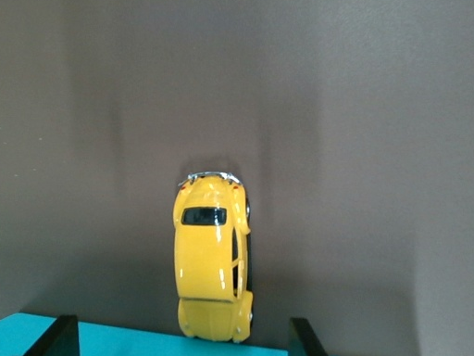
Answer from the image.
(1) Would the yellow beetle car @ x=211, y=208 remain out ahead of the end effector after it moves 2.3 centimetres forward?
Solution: yes
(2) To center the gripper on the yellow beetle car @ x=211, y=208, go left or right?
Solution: The yellow beetle car @ x=211, y=208? right.
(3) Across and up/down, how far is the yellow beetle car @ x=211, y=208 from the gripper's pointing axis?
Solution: You'd move 1.2 centimetres to the right and 4.7 centimetres up.
